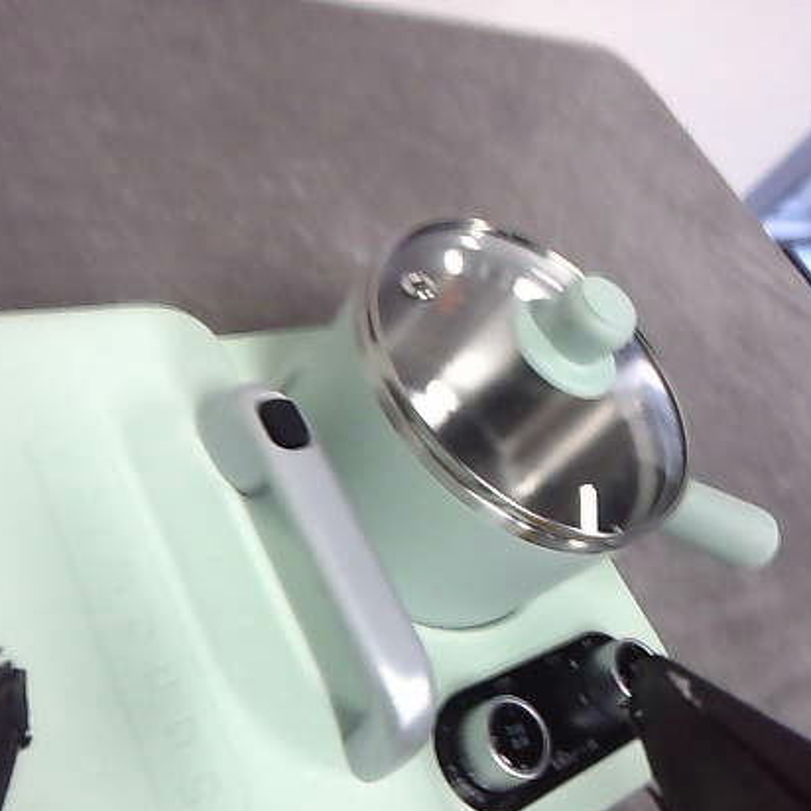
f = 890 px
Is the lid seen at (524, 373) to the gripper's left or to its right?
right

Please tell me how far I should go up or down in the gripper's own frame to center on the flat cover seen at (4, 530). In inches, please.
down: 2

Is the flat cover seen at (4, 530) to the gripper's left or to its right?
left

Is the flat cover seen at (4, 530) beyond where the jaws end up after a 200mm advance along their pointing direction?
no

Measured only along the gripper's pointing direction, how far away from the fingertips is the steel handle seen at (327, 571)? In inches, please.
6

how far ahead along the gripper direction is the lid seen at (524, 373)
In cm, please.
22

